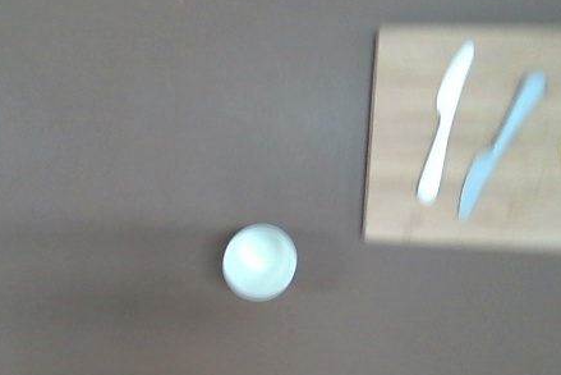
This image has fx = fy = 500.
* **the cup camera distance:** 560 millimetres
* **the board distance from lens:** 555 millimetres
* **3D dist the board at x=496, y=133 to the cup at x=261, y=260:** 302 millimetres
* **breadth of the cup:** 81 millimetres
